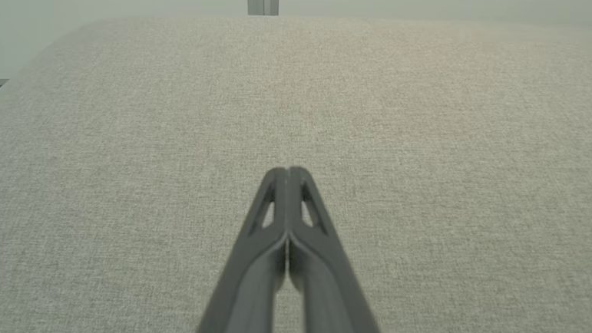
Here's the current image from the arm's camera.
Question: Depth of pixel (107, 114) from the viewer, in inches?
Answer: About 11.0 in from the camera.

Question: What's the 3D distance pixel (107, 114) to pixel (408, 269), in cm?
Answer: That's roughly 23.9 cm.

